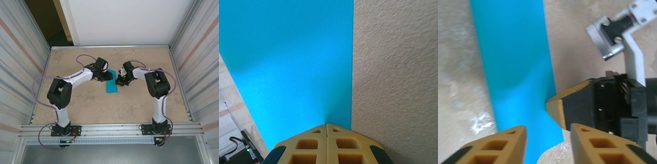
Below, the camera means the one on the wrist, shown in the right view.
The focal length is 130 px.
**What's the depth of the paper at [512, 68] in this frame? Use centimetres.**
15.3 cm

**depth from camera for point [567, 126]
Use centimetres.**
14.7 cm

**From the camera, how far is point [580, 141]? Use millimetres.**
69 mm

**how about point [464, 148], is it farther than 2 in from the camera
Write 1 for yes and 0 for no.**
1

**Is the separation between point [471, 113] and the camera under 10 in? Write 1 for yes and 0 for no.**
1

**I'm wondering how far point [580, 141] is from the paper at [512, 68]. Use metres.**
0.110 m

